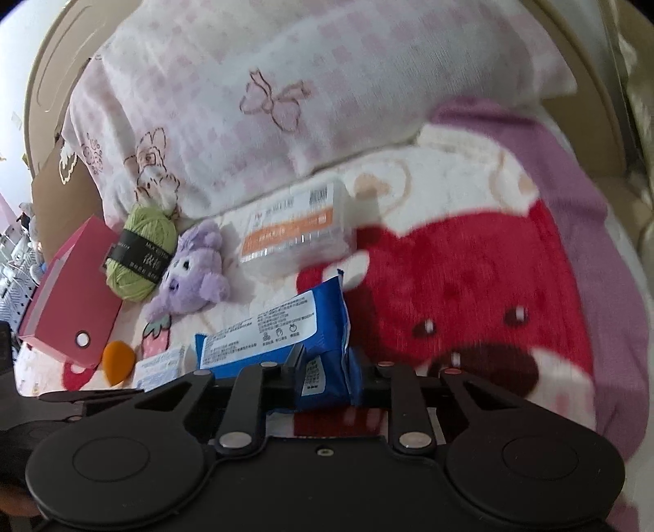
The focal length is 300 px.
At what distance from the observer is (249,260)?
23.1cm

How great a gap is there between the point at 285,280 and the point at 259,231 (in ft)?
0.146

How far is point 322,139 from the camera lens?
256 mm

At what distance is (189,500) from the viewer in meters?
0.038

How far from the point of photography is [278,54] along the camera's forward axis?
21.9cm

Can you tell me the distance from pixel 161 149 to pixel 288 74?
0.661ft

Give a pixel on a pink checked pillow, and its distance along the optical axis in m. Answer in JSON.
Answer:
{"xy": [327, 94], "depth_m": 0.224}

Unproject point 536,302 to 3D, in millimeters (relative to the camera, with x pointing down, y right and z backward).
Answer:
(9, 103, -122)

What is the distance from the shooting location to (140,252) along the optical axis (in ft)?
1.031

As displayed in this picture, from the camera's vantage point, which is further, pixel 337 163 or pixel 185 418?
pixel 337 163

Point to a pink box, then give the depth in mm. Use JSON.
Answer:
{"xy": [70, 295], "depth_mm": 309}

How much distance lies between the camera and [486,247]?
0.154m

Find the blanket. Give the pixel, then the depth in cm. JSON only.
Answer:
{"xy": [470, 278], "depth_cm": 15.0}

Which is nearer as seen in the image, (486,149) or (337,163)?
(486,149)

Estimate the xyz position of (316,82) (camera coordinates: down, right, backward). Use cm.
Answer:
(-17.1, -0.7, -22.1)

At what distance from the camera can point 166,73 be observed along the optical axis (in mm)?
267

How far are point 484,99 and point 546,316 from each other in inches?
7.22

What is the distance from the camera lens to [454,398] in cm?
7.4

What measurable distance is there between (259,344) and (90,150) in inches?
19.22

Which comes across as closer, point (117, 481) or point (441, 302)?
point (117, 481)
